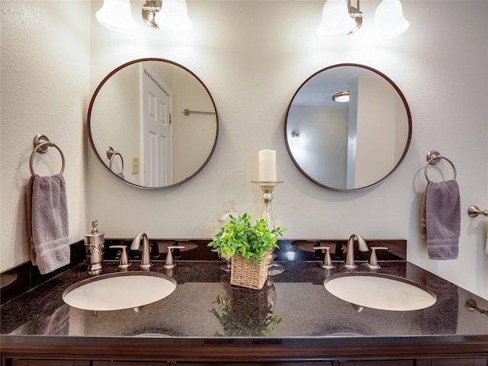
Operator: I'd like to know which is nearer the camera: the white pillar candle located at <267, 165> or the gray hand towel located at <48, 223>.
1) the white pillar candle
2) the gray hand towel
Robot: 2
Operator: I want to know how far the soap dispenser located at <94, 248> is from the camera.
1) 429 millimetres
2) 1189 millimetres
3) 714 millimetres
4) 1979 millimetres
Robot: 2
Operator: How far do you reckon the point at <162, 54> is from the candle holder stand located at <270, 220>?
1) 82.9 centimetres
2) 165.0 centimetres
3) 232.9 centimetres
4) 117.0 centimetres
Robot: 1
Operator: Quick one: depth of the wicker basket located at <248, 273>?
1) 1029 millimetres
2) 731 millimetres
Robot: 1
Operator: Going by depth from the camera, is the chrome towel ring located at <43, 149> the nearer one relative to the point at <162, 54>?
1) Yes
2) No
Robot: 1
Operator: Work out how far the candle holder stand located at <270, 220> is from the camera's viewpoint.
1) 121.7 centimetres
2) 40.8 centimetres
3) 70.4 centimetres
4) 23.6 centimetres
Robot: 1
